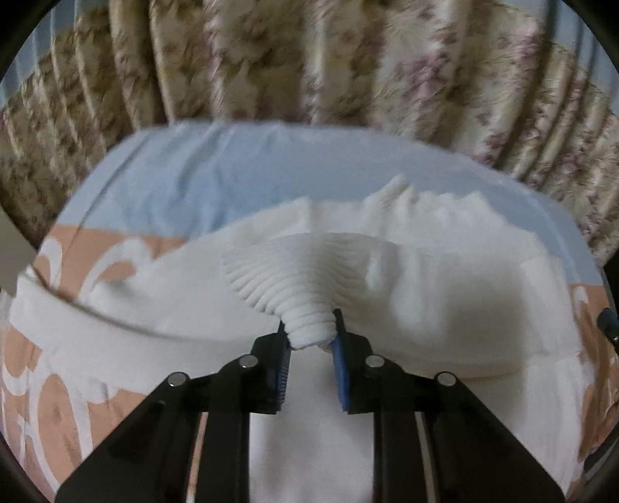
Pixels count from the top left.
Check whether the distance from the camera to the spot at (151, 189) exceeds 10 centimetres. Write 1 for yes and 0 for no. 1
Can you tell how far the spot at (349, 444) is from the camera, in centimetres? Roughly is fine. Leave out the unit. 11
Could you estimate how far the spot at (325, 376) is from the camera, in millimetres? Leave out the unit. 135
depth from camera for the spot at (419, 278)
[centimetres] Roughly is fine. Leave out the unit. 17
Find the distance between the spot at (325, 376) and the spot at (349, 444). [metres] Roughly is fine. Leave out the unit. 0.05
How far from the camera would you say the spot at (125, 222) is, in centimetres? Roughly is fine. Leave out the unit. 20
